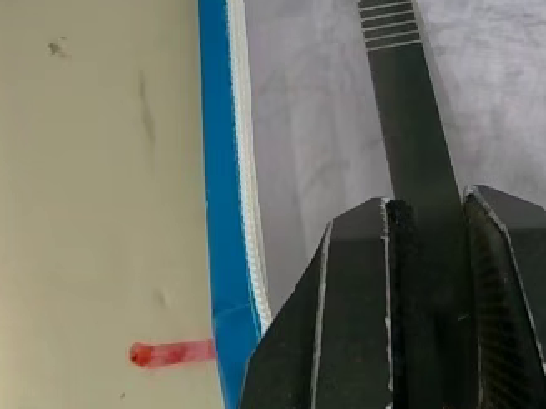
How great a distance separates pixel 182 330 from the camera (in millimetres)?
127

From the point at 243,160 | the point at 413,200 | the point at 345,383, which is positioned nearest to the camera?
the point at 345,383

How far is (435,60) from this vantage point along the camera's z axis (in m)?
0.114

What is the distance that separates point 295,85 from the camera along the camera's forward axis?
0.404 ft

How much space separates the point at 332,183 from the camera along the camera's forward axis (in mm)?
118

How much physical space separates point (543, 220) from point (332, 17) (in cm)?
6.4

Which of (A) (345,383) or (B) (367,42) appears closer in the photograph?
(A) (345,383)

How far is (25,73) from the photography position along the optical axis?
140 millimetres

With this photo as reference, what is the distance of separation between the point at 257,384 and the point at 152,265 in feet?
0.227

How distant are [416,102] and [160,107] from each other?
2.07 inches

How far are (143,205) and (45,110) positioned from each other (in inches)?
1.15

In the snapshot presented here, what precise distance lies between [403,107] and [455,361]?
47 mm

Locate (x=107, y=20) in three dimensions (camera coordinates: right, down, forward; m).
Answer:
(-0.034, -0.038, 0.139)

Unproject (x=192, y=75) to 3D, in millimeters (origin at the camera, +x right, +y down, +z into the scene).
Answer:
(-16, -26, 133)

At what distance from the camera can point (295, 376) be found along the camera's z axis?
0.063m

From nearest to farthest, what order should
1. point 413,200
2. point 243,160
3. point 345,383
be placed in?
point 345,383 → point 413,200 → point 243,160

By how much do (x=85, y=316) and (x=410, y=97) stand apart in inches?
2.89

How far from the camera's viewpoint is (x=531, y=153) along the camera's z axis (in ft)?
0.355

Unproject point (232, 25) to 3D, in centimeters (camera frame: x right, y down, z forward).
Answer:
(-0.8, -3.5, 12.8)

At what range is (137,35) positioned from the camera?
5.41 inches

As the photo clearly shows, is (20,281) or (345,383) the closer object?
(345,383)

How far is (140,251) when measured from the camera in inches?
5.14
